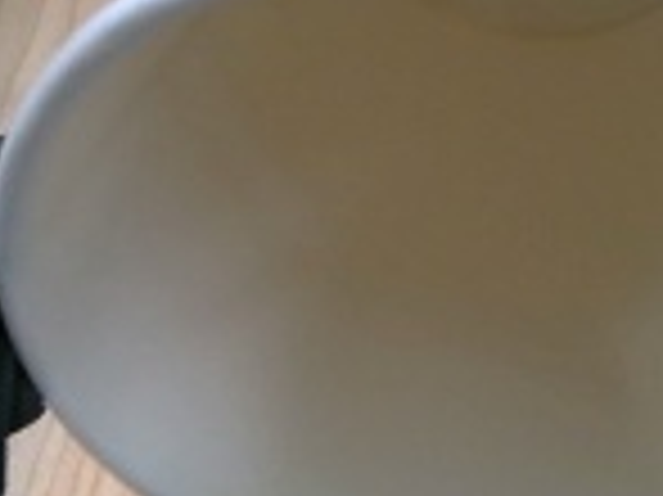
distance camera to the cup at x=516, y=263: 10.9 cm
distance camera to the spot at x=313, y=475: 9.5 cm
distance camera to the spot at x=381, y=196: 11.2 cm
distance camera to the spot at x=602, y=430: 9.5 cm
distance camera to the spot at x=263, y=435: 9.5 cm
